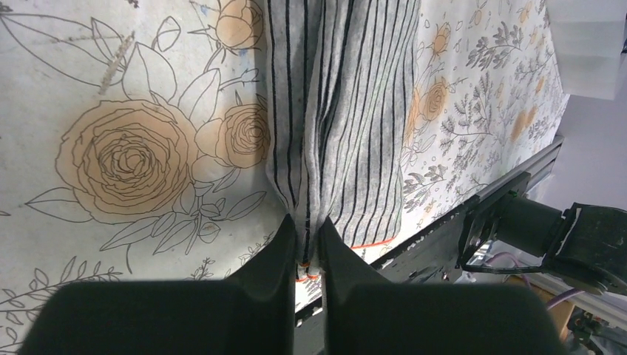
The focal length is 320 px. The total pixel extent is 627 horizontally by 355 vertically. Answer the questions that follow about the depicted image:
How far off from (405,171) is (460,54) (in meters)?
0.089

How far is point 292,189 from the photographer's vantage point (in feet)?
0.433

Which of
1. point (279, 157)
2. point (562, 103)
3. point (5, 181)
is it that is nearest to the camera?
point (5, 181)

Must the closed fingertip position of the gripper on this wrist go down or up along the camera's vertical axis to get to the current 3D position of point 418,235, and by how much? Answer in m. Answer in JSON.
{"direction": "down", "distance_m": 0.029}

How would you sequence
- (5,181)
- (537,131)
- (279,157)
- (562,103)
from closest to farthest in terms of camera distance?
(5,181)
(279,157)
(537,131)
(562,103)

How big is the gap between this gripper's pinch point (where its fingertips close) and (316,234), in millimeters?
21

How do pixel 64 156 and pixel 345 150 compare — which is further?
pixel 345 150

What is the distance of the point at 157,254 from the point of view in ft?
0.379

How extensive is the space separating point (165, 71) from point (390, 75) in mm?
99

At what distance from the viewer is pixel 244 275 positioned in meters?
0.080

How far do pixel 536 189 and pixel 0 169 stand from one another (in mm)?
680

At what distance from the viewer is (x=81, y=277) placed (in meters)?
0.101

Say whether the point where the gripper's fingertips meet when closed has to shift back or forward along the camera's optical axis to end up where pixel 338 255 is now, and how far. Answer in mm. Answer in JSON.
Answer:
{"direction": "back", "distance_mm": 53}

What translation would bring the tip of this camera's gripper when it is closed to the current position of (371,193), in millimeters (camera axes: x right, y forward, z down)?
(32, 20, -12)

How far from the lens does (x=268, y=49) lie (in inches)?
4.56

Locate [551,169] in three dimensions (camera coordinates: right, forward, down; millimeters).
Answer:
(464, 619, -22)

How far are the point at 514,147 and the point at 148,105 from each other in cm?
41.8

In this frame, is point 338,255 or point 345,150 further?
point 345,150

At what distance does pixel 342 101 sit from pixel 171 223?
0.080 m

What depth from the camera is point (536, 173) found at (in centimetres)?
52.6

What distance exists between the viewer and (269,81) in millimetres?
120

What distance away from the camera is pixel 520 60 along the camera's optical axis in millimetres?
302

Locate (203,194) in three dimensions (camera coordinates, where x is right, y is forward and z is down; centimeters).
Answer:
(-4.2, 12.0, 0.5)

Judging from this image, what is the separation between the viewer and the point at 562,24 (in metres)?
0.312

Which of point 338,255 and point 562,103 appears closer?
point 338,255

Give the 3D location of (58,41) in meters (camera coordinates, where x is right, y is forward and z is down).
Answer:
(-0.064, 0.078, -0.035)
